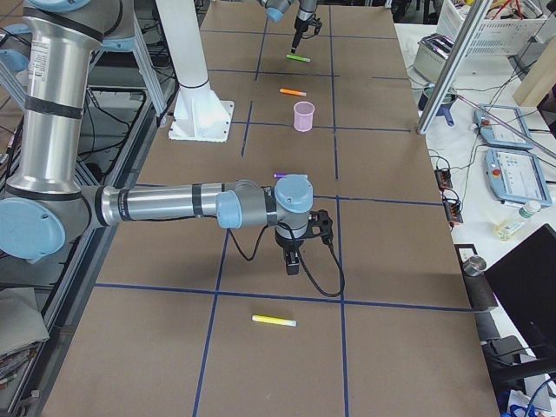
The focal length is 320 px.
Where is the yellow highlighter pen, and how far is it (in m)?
(261, 319), 0.971 m
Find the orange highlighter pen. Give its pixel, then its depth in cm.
(283, 90), 161.4 cm
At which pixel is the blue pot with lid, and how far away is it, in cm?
(450, 97), 163.6 cm
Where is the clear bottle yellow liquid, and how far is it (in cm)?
(506, 229), 121.0 cm
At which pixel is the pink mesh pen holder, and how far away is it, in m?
(303, 116), 1.383 m
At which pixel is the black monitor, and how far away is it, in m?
(522, 282), 0.860 m
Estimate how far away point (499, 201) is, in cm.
135.3
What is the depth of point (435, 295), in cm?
102.0
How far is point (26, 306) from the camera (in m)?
1.677
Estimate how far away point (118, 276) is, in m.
1.056
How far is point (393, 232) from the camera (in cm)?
115.5
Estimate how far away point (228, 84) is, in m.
1.649
